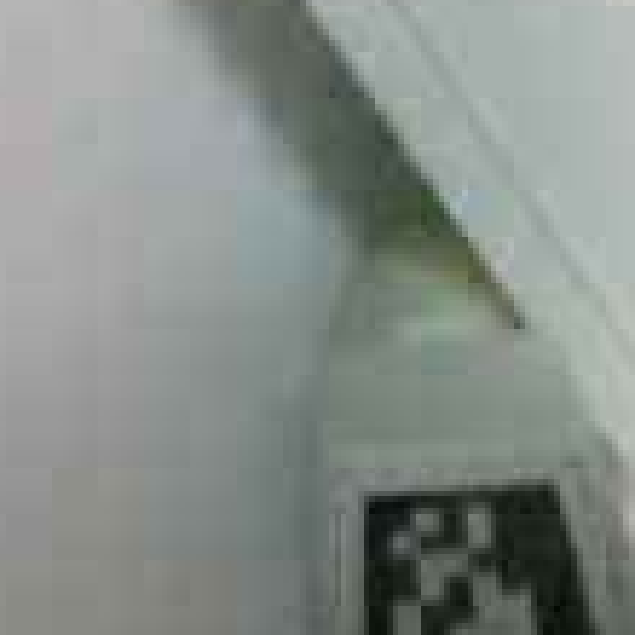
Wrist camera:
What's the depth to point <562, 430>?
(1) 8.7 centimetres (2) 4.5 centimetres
1
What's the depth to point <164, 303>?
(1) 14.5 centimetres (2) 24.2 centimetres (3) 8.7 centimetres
1
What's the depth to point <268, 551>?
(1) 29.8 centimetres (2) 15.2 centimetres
2
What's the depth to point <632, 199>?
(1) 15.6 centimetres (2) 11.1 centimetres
2
